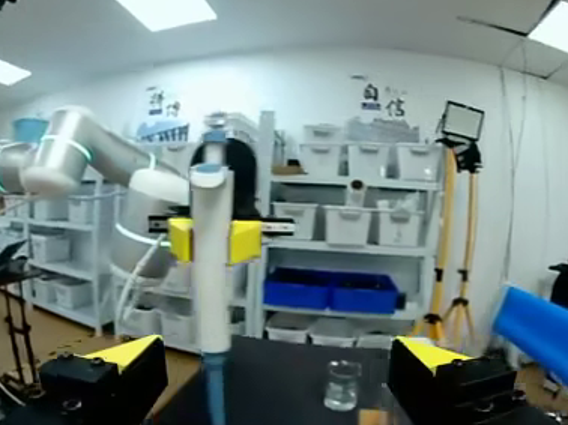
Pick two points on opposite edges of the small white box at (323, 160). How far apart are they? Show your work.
True span ≈ 25.9 cm
Edge pixels: (301, 160), (340, 160)
Span in pixels = 340 − 301 = 39 px
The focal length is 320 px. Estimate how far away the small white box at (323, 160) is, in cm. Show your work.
Distance = focal length × true span ÷ span in pixels = 320 × 25.9 ÷ 39 = 212.5 cm
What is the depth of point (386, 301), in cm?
183.5
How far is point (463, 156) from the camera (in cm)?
190.8
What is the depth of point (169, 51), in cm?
259.2
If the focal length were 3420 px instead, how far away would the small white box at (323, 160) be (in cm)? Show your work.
Distance = focal length × true span ÷ span in pixels = 3420 × 25.9 ÷ 39 = 2271.2 cm
